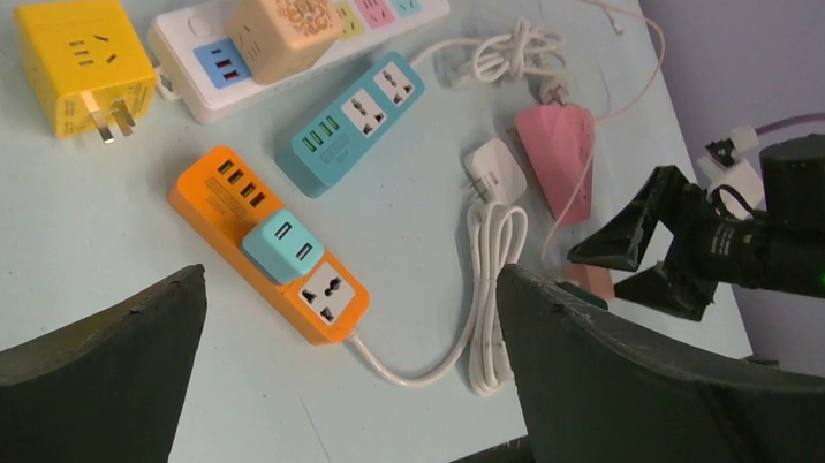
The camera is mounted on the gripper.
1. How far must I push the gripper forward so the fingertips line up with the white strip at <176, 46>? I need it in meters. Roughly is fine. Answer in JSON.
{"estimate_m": 0.23}
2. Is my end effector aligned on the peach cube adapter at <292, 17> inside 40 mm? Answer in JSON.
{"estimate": false}
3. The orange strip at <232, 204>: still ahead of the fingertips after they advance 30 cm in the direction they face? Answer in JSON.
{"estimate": false}
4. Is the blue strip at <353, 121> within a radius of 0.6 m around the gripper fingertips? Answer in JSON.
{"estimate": true}
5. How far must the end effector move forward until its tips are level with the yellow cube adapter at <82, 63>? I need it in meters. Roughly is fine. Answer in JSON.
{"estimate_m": 0.17}
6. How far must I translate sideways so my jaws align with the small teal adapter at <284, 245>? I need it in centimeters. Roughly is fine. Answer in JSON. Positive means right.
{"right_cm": -4}
